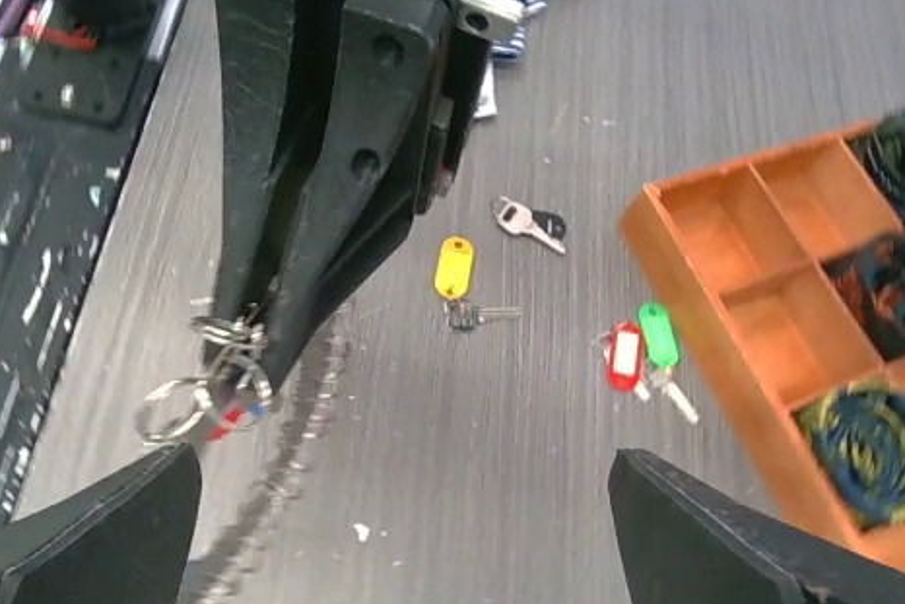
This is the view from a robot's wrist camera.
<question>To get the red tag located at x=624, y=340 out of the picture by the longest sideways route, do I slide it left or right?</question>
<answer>Left</answer>
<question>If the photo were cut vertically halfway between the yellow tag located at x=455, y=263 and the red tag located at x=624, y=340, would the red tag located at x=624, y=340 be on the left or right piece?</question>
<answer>Right</answer>
